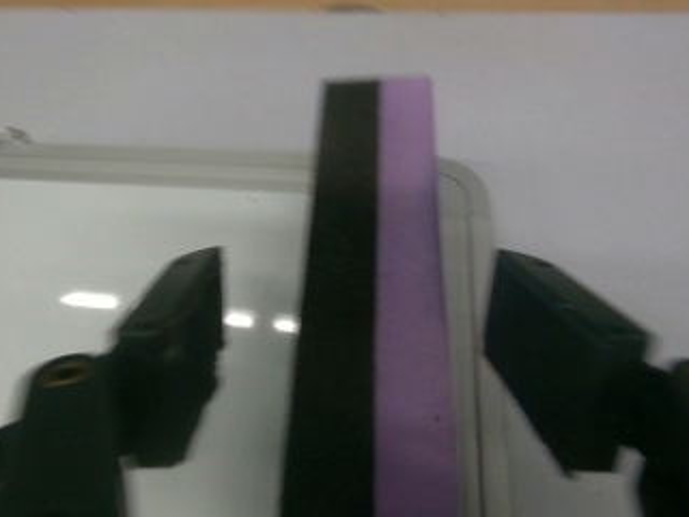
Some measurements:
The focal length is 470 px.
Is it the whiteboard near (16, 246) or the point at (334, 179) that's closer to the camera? point at (334, 179)
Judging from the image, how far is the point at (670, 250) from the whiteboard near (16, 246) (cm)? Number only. 22.7
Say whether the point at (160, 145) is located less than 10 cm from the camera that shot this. No
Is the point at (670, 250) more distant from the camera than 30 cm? No
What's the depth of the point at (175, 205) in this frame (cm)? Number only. 16.5
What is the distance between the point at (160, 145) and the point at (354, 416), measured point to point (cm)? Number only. 15.6
